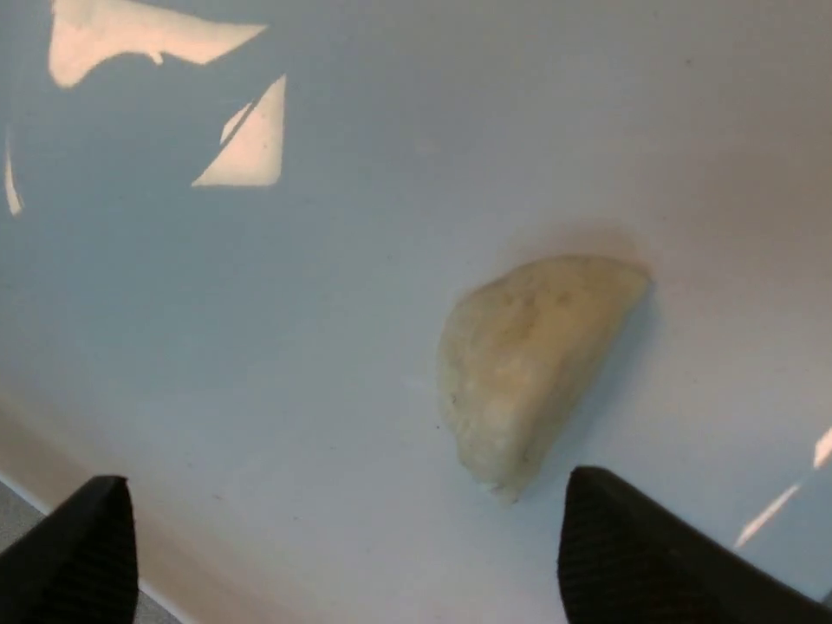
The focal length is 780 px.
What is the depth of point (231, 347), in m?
0.211
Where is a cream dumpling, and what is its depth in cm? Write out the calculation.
Pixel: (532, 363)
Edge pixels: (458, 450), (577, 255)
Apparent size = √((577 - 458)² + (450 - 255)²) = 228 px
Real size ≈ 5.2 cm
Depth = focal length × real size / apparent size = 780 × 5.2 / 228 = 17.8 cm
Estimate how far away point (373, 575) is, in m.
0.208
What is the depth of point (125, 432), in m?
0.225
